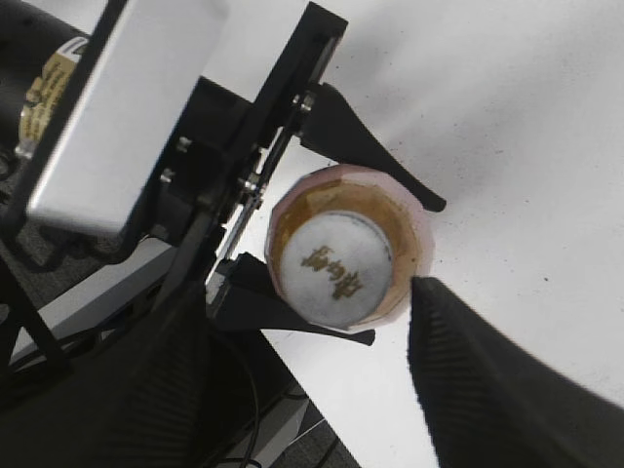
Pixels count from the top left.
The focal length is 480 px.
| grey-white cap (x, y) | (336, 268) |
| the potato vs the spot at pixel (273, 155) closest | no potato visible |
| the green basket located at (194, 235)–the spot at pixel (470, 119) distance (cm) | can't see any green basket |
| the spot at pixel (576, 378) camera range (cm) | 31.7 |
